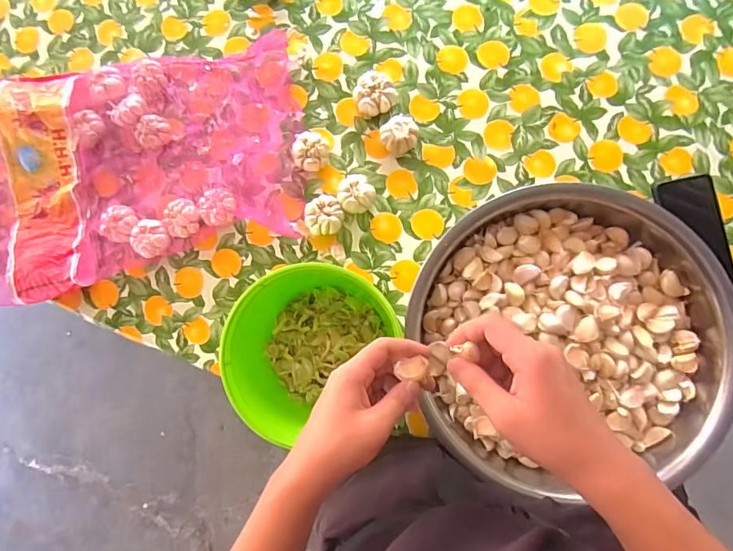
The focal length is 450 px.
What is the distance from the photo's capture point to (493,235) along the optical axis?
1.929 feet

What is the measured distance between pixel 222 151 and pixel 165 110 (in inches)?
4.57

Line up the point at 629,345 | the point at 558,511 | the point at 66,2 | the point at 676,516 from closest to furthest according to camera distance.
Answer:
the point at 676,516
the point at 558,511
the point at 629,345
the point at 66,2

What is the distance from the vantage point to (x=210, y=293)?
0.69 meters

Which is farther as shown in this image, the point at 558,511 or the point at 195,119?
the point at 195,119

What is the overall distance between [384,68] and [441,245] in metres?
0.33

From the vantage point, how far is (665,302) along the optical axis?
1.887ft

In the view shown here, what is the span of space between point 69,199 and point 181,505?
1.04 metres

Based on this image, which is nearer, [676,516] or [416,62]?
[676,516]

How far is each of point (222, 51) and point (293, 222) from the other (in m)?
0.32

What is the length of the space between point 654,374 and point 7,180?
0.98 m

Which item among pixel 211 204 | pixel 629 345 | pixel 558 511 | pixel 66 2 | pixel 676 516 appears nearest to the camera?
pixel 676 516

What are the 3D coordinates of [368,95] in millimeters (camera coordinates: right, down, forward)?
(1, -273, 680)

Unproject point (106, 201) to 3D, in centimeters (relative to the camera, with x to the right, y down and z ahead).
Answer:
(-42.7, -12.2, 71.8)

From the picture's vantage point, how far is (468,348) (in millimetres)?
388

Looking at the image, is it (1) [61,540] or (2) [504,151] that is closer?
(2) [504,151]

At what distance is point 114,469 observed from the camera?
1374 millimetres

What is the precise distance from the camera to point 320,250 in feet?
2.27

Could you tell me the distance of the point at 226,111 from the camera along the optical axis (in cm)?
71.2

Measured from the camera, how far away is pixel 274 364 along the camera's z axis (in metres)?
0.65

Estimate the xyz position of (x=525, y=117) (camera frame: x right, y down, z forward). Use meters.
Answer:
(0.239, -0.239, 0.693)

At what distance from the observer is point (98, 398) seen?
1435mm

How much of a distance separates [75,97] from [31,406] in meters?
1.15
